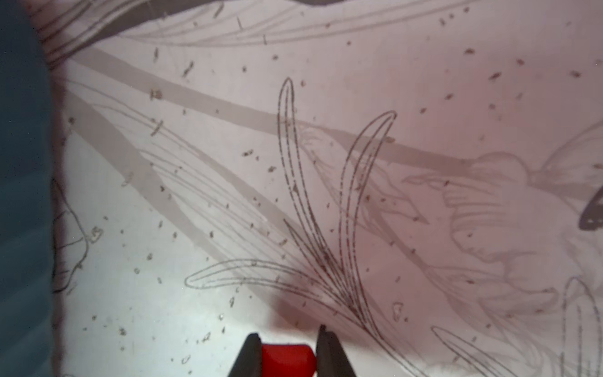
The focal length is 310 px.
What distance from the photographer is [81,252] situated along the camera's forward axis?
0.107 metres

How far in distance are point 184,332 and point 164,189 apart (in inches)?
1.92

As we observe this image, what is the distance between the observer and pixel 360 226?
0.096 m

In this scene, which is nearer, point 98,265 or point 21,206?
point 21,206

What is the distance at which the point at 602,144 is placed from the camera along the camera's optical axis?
0.280ft

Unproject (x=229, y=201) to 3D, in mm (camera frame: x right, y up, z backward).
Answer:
(-23, -4, -98)

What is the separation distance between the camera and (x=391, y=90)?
8.6 centimetres

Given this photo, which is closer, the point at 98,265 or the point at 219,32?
the point at 219,32

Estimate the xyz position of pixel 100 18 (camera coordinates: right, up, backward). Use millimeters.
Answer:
(-60, 47, -88)

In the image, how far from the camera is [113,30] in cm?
8.9

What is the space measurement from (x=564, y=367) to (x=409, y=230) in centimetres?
6.4

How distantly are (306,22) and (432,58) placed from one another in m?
0.035

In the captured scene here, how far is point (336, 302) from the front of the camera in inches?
4.04

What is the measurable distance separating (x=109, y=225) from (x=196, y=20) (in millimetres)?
69

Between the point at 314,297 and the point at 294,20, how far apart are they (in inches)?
3.13

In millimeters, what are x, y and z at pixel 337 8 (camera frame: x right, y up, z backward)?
(10, 46, -83)

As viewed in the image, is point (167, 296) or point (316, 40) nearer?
point (316, 40)

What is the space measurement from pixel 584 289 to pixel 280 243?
3.57 inches

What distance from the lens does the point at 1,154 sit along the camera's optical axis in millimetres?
75

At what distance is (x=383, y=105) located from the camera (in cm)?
8.8

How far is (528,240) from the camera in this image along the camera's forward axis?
0.093 meters
